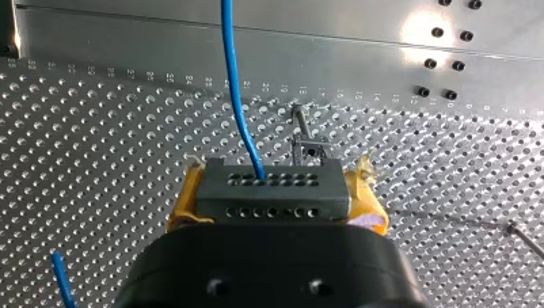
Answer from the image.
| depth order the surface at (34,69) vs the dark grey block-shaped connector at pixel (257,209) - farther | surface at (34,69) |
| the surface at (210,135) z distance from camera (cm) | 44.8 |
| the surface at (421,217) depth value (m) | 0.491 |
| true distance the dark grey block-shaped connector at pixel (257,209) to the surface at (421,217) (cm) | 42.4 |
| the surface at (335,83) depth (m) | 0.430 |
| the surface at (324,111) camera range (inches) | 17.4 |
